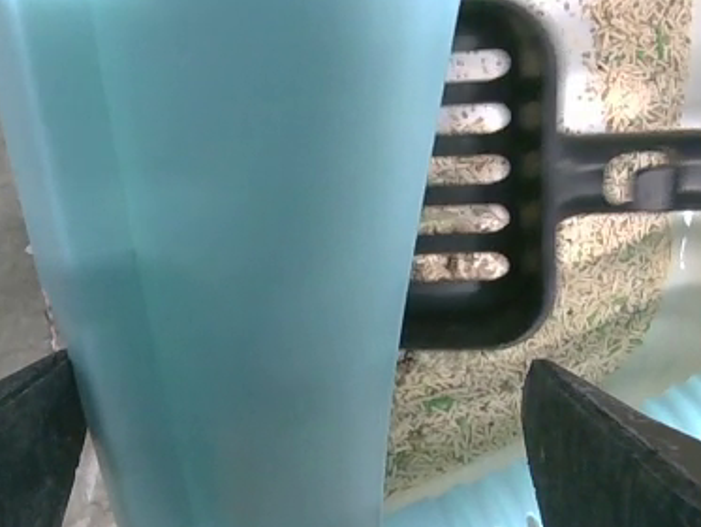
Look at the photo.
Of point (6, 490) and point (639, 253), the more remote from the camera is point (639, 253).
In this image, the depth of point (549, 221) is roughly 20.5cm.
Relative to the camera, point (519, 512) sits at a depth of 20.8cm.
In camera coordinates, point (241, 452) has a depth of 12.4cm.
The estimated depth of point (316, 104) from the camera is 9.8cm.
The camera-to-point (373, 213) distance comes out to 10.7cm.
